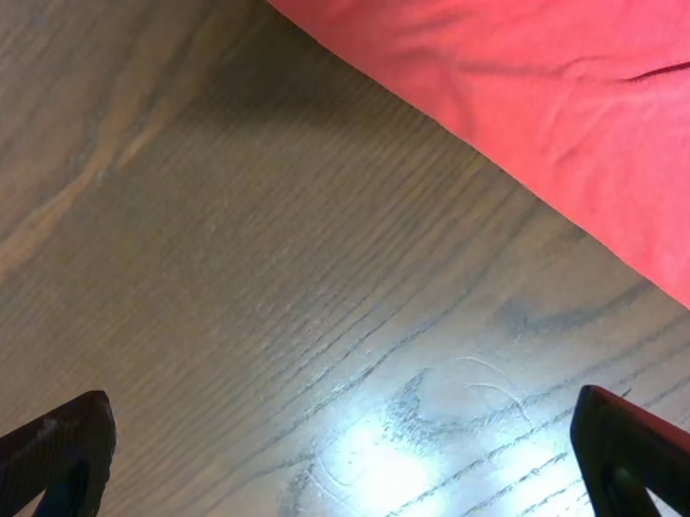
(1) How far to go forward till I'm level with the fabric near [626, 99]?
A: 0.385 metres
B: 0.241 metres
C: 0.151 metres
D: 0.616 metres
Solution: C: 0.151 metres
(2) how far left-right is the fabric relative to the hand
A: left: 0.130 metres
B: right: 0.130 metres
Solution: B: right: 0.130 metres
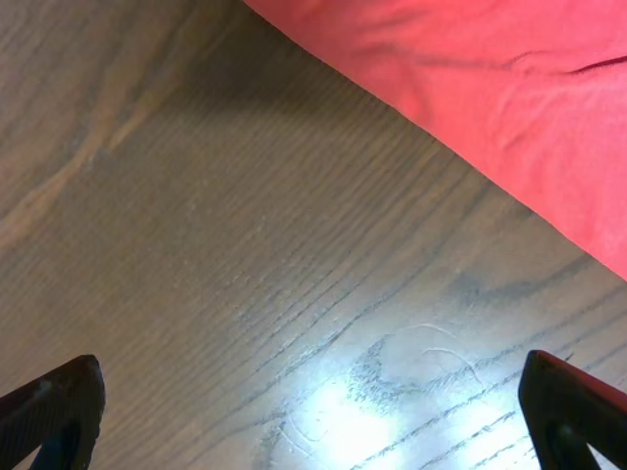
(3) How far to go forward till I'm level with the red garment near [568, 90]?
A: 0.151 metres
B: 0.083 metres
C: 0.046 metres
Solution: A: 0.151 metres
(4) how far left-right is the red garment relative to the hand
A: right: 0.130 metres
B: left: 0.130 metres
Solution: A: right: 0.130 metres
